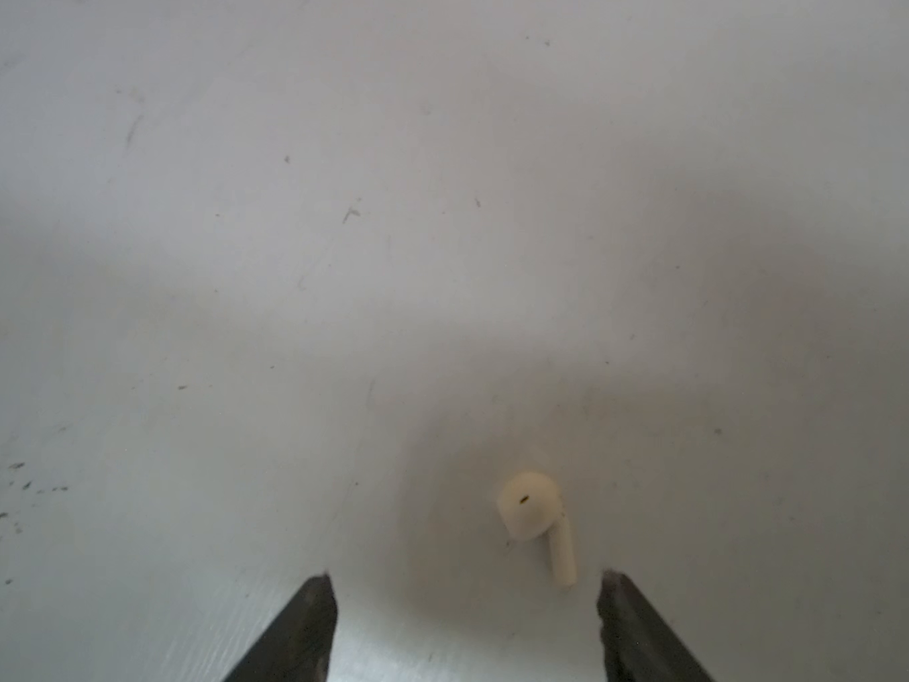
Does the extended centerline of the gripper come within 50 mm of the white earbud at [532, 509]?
yes
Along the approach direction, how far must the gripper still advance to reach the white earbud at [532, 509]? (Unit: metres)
0.035 m
